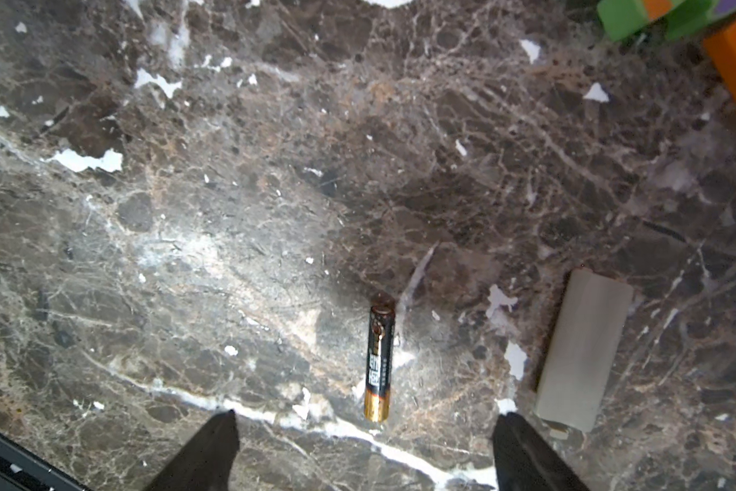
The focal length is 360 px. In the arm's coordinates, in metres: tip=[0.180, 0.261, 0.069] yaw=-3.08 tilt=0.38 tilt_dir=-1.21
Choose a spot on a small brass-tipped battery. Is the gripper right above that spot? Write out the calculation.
Small brass-tipped battery: pixel (383, 307)
Going straight down, the gripper lands at: (374, 341)
Gap right in the picture ~ 0.004 m
Gap up in the picture ~ 0.014 m
Picture right, in the arm's axes = (cos(yaw), sin(yaw)) = (cos(-3.08), sin(-3.08)) = (-0.998, -0.062)
Picture up, in the arm's axes = (-sin(yaw), cos(yaw)) = (0.062, -0.998)
Move = gap right * picture right + gap up * picture up = 0.004 * (-0.998, -0.062) + 0.014 * (0.062, -0.998) = (-0.003, -0.014) m
Target = tip + move = (0.180, 0.261) + (-0.003, -0.014) = (0.177, 0.247) m
Distance to move = sqrt((-0.003)**2 + (-0.014)**2) = 0.014 m
Lined up (within 0.02 m)? 0.014 < 0.02, so yes
